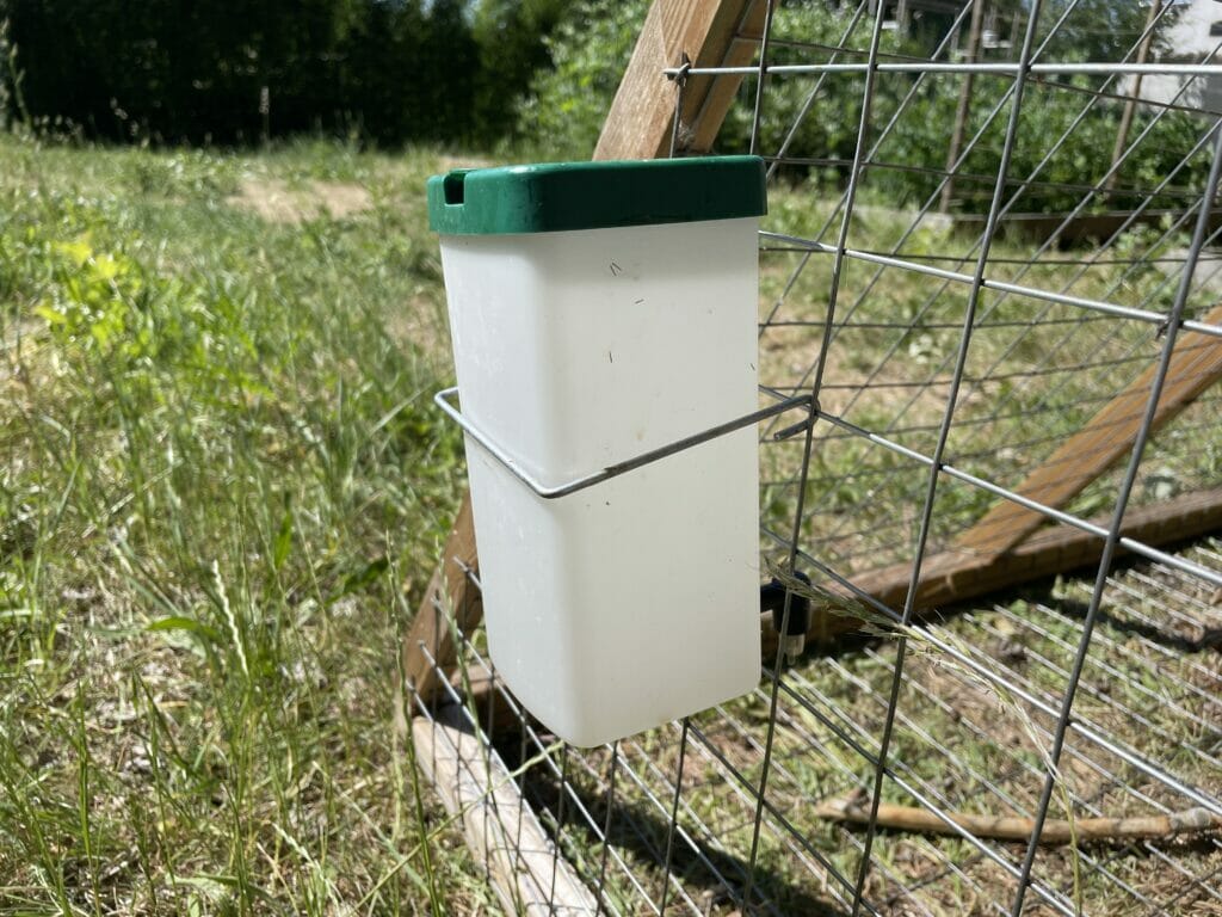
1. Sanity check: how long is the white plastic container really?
Approx. 0.19 m
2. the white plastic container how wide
Approx. 0.10 m
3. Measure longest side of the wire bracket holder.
Approx. 0.11 m
